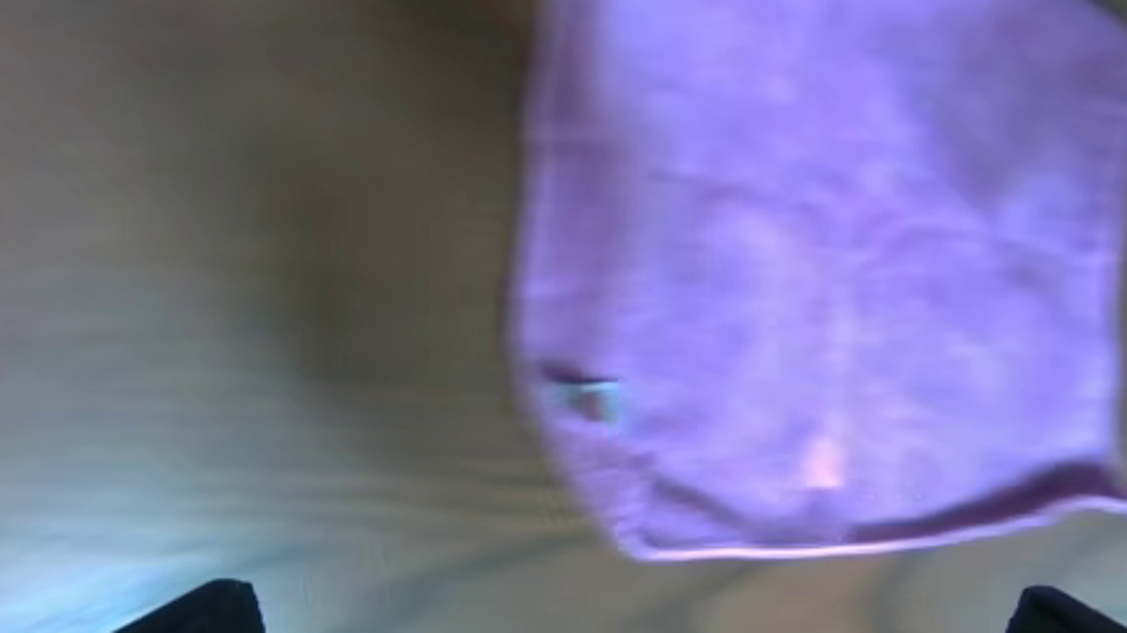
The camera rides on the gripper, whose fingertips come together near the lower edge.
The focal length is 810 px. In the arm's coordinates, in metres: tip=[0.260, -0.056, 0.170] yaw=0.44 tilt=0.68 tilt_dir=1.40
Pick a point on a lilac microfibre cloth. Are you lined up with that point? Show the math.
Lilac microfibre cloth: pixel (842, 105)
Where the gripper would land, going straight down: (385, 485)
Gap right in the image ≈ 0.182 m
Gap up in the image ≈ 0.154 m
Image right, in the arm's axes = (cos(yaw), sin(yaw)) = (cos(0.44), sin(0.44)) = (0.905, 0.426)
Image up, in the arm's axes = (-sin(yaw), cos(yaw)) = (-0.426, 0.905)
Move = gap right × image right + gap up × image up = 0.182 × (0.905, 0.426) + 0.154 × (-0.426, 0.905) = (0.099, 0.217) m
Goal = tip + move = (0.260, -0.056) + (0.099, 0.217) = (0.359, 0.161) m
Distance to move = √(0.099² + 0.217²) = 0.239 m
Lined up (within 0.02 m)? 0.239 ≥ 0.02, so no
